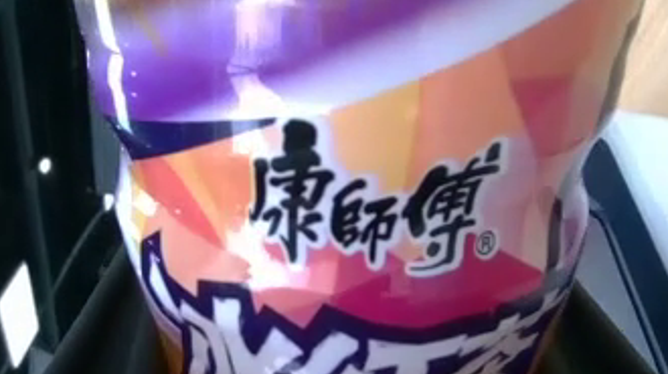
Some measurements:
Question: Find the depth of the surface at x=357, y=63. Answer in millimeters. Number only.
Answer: 60

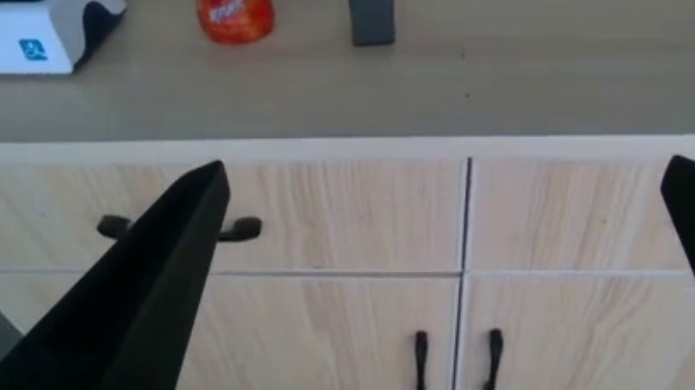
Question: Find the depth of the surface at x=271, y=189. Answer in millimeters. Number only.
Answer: 408

